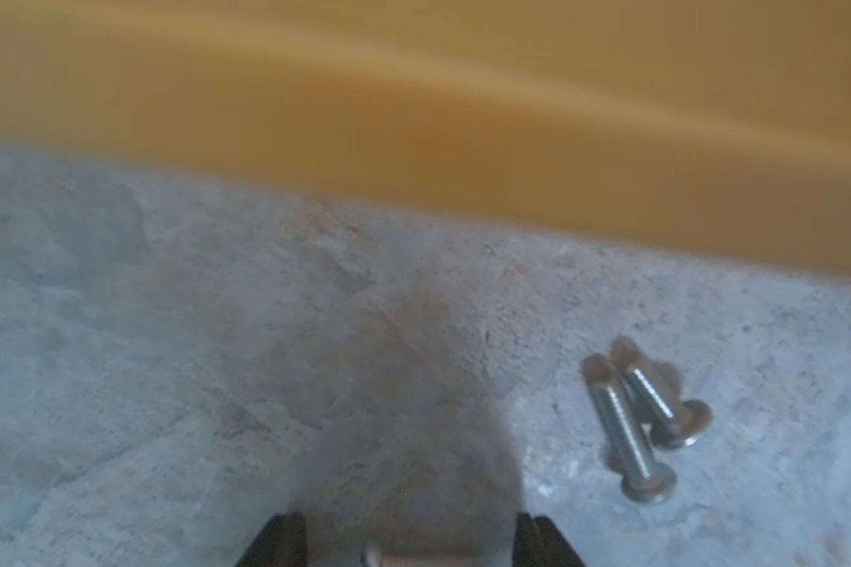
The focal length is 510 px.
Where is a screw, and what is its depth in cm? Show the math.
Pixel: (650, 479)
Endpoints: (583, 364), (658, 500)
Size in pixels = √((658 - 583)² + (500 - 364)²) = 155 px
True size ≈ 3.0 cm
Distance from the camera = focal length · true size / size in pixels = 510 · 3.0 / 155 = 9.9 cm
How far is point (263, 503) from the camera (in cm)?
9.0
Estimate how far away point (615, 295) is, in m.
0.090
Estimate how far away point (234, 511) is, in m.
0.090
